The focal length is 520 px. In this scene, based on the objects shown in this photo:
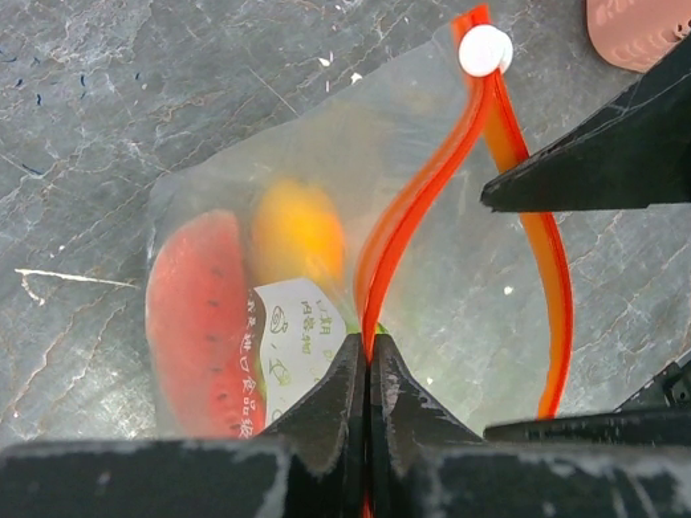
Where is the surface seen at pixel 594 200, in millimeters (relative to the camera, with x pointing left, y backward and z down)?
(-93, -188, -22)

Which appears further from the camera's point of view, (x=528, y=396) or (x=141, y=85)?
(x=528, y=396)

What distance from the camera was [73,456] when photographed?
0.03 metres

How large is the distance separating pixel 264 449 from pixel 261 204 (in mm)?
307

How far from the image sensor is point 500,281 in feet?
1.35

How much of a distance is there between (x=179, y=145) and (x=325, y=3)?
146 mm

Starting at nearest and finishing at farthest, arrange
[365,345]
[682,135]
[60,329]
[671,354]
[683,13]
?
1. [365,345]
2. [682,135]
3. [60,329]
4. [683,13]
5. [671,354]

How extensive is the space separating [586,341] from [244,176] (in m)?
0.31

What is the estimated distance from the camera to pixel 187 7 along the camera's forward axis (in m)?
0.35

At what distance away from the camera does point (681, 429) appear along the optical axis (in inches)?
4.37

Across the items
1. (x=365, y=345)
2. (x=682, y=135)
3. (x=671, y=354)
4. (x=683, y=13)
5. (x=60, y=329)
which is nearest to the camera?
(x=365, y=345)

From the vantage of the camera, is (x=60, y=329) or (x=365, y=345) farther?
(x=60, y=329)

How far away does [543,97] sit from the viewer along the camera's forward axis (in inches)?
16.76

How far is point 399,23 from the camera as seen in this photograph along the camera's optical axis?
391 mm

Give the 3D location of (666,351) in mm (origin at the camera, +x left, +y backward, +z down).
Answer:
(-299, -459, 86)

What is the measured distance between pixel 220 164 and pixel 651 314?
39.5 centimetres

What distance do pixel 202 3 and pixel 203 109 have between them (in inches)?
2.78

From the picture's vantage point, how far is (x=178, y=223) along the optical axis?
0.34 m

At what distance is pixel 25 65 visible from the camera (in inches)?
12.71

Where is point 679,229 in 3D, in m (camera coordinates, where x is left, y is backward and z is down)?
(-0.315, -0.467, -0.028)

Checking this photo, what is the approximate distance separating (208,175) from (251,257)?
0.235ft

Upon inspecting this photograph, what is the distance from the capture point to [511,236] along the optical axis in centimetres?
41.4

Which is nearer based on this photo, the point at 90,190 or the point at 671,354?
the point at 90,190
